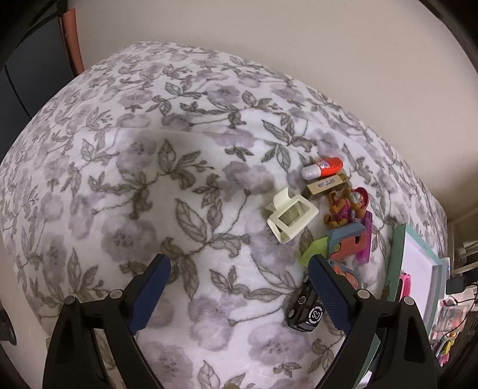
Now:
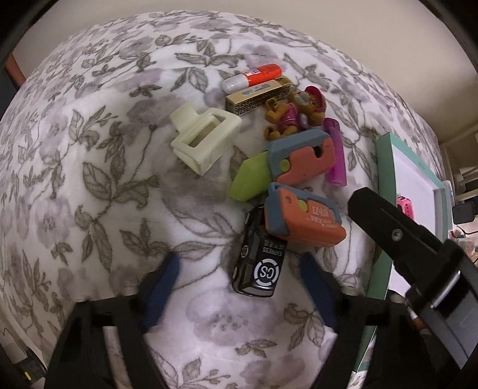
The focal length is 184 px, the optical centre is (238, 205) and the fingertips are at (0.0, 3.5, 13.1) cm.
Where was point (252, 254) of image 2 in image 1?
[309, 302]
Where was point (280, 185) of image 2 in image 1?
[333, 261]
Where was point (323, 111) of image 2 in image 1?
[365, 207]
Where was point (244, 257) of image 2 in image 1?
[302, 304]
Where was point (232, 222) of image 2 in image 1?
[295, 279]
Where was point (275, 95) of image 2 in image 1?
[336, 188]
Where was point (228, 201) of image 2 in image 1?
[296, 265]
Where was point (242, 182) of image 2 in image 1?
[310, 255]
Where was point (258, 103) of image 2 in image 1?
[324, 193]
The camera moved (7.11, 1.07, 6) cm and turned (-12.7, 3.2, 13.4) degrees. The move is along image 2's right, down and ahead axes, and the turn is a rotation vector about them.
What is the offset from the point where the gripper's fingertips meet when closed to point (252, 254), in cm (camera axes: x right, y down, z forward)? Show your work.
Match in image 1: (309, 302)
Lens distortion: too large to triangulate
Depth by eye ~ 12.1 cm
Right of the camera = (x - centre x) * depth / focal length = (252 - 238) * 12.1 / 184 = 0.9 cm
Down from the camera = (y - centre y) * depth / focal length = (254 - 205) * 12.1 / 184 = 3.2 cm
Offset = (right, down, depth) - fingertips = (0.9, 3.2, 12.1) - (0.0, 3.5, 13.1) = (0.9, -0.3, -1.0) cm
Would the fingertips close on that exact spot? yes
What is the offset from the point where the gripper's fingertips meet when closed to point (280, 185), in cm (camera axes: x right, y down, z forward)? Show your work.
Match in image 1: (333, 261)
Lens distortion: too large to triangulate
Depth by eye ~ 12.8 cm
Right of the camera = (x - centre x) * depth / focal length = (280 - 238) * 12.8 / 184 = 2.9 cm
Down from the camera = (y - centre y) * depth / focal length = (185 - 205) * 12.8 / 184 = -1.4 cm
Offset = (right, down, depth) - fingertips = (2.9, -1.4, 12.8) - (0.0, 3.5, 13.1) = (2.9, -4.9, -0.3) cm
Would the fingertips close on that exact spot? no
